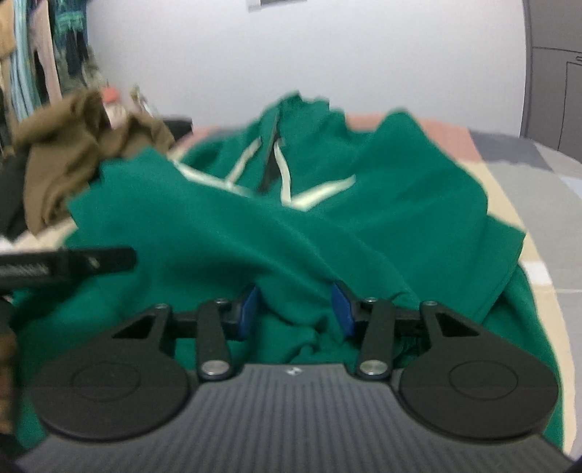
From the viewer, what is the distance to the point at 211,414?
4.0 cm

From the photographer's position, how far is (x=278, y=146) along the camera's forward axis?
0.381 meters

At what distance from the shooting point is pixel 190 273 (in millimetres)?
145

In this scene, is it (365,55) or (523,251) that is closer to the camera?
(523,251)

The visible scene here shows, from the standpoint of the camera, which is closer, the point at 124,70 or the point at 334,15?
the point at 334,15

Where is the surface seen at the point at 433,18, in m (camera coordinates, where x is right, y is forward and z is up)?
(0.663, 0.881, 0.996)

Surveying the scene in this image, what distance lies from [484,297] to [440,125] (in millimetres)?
375

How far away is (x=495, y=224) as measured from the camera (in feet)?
0.536

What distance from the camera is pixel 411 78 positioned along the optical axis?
3.636 feet

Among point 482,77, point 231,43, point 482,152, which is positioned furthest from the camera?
point 231,43

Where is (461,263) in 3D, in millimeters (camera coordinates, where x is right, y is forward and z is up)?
(103, 144, -23)

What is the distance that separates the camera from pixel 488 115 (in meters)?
1.062

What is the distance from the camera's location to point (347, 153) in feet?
0.998

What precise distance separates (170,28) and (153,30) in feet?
0.482

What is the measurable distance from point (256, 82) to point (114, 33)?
1259mm

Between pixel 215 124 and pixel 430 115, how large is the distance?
1244mm

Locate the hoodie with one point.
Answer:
[364,218]

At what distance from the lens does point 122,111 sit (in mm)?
1507
